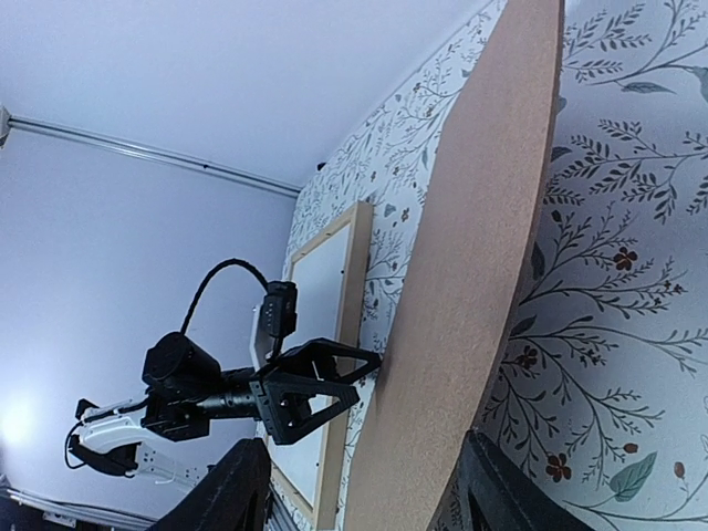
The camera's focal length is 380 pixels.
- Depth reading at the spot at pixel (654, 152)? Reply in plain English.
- Approximately 6.4 inches.
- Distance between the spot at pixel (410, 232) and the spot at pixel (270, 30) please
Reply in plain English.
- They're about 14.7 inches apart.
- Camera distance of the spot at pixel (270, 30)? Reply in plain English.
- Looks like 18.9 inches.
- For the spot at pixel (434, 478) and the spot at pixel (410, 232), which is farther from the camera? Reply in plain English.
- I'd go with the spot at pixel (410, 232).
